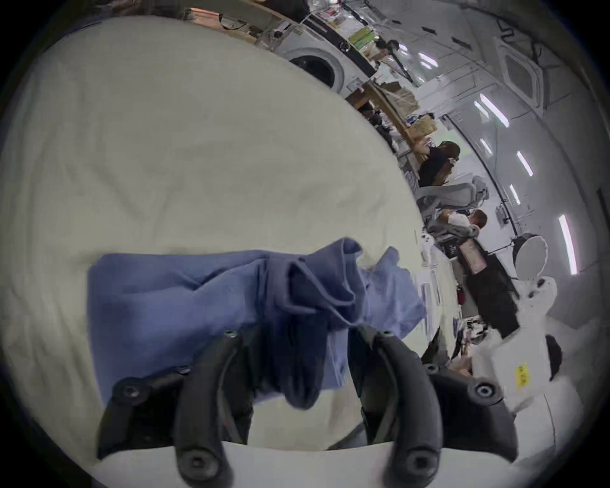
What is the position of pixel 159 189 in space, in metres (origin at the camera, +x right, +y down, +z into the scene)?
(-0.120, -0.046, 0.114)

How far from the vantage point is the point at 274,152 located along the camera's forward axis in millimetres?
221

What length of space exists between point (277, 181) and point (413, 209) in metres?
0.736

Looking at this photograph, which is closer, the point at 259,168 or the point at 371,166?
the point at 259,168

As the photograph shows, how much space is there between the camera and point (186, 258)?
0.112 meters

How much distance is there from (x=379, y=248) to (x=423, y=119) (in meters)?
1.587

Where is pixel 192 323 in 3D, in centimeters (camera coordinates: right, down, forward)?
(-7.6, 5.3, 9.9)

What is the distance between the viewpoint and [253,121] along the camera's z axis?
0.213 m

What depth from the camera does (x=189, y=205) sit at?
130 millimetres

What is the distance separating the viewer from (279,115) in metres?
0.261

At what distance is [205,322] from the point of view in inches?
4.16

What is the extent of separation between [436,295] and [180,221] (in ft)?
2.781

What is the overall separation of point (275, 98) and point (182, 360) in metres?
0.412

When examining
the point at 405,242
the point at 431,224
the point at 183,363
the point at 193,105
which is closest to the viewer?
the point at 183,363

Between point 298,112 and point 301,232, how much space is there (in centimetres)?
28.1

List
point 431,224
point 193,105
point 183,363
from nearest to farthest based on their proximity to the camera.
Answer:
point 183,363 < point 193,105 < point 431,224

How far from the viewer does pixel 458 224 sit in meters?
1.442

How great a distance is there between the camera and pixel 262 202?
0.183m

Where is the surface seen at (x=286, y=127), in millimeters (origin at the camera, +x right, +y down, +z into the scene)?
(-31, -195, 260)

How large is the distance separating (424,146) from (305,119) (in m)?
1.467

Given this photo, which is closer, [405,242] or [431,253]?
[405,242]

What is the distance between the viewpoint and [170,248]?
110 millimetres

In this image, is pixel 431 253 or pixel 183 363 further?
pixel 431 253
